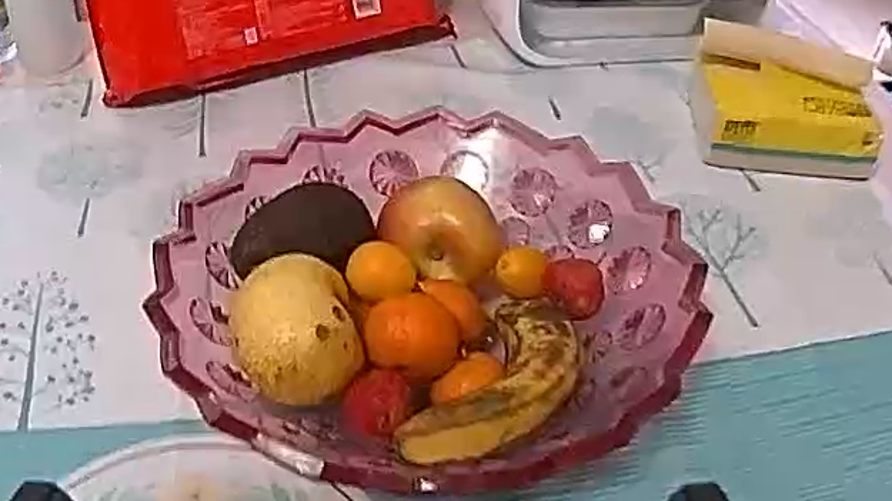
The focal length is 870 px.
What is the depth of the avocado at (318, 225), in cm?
45.4
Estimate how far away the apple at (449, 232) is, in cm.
46.6
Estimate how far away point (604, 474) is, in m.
0.406
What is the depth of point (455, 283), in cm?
43.7
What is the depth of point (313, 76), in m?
0.709
